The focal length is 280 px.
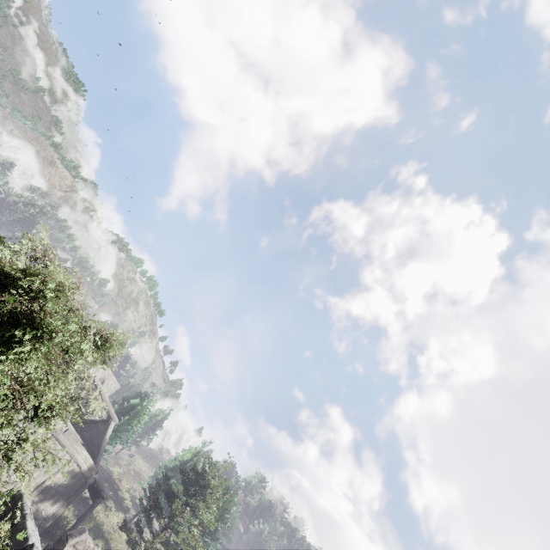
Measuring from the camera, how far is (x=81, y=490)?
19.7 meters

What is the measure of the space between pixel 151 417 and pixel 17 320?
2521 inches

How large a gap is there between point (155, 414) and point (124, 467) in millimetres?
10299

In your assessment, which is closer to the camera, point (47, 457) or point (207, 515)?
point (47, 457)

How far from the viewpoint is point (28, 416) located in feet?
19.1

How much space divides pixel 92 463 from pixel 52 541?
4758 millimetres

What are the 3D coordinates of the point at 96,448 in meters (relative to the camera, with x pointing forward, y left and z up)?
(22.58, 14.64, -14.22)

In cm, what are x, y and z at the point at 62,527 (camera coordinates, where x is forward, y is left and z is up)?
(2042, 1580, -1873)

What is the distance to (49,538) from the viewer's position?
17.8 m

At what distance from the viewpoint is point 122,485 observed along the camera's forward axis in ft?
139

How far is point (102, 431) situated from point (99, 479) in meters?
4.50

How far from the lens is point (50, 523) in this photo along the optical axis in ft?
60.4

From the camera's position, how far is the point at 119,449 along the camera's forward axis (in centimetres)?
6178

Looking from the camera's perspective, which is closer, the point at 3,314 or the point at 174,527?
the point at 3,314

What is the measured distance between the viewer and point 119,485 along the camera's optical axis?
41.2 meters

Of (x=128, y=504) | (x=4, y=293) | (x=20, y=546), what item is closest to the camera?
(x=4, y=293)

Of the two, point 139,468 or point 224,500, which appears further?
point 139,468

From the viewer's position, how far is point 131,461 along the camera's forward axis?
62062 mm

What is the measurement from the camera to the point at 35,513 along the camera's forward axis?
17.8 meters

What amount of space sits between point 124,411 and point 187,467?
1203 cm

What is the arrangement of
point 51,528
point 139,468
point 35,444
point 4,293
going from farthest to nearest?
point 139,468 > point 51,528 > point 35,444 > point 4,293

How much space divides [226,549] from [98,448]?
32395 millimetres

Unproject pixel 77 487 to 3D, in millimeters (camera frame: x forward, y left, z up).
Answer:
(19578, 14041, -15142)
